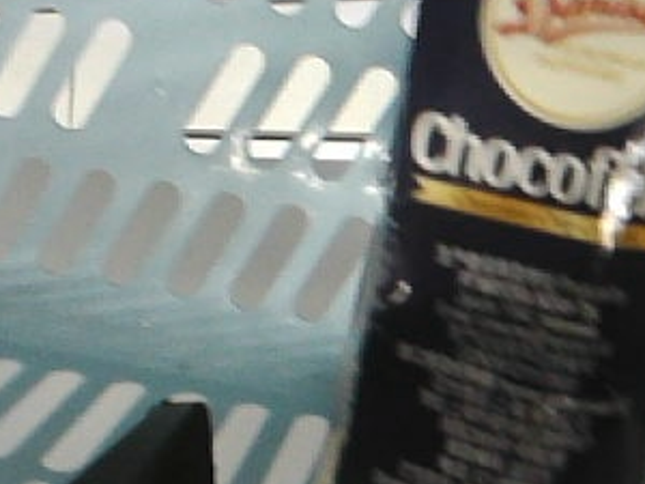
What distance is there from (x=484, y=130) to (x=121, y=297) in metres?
0.191

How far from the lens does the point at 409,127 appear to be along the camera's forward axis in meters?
0.124

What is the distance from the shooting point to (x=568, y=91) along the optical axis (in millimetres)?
119

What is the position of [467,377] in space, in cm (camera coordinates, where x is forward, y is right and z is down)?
(12.8, 1.8, 1.7)

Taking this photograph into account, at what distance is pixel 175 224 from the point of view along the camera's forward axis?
29.1 cm

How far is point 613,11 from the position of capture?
117 mm

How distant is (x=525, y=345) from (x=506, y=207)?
0.017 meters

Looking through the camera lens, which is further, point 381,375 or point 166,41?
point 166,41

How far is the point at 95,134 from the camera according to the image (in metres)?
0.290

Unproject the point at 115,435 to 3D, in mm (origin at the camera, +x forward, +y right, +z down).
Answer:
(259, -48, 45)

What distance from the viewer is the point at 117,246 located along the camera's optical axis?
295mm

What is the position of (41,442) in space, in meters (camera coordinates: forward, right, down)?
(0.254, -0.063, 0.045)

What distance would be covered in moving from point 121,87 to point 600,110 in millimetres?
187

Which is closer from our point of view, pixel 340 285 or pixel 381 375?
pixel 381 375

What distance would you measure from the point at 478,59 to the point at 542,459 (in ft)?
0.160

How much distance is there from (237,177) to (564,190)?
6.74 inches

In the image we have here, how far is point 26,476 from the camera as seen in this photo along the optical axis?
9.49 inches

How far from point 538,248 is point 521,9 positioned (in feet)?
0.091

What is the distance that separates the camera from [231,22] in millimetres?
275

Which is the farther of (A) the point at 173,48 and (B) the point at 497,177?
(A) the point at 173,48

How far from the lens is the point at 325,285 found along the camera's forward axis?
0.286 meters
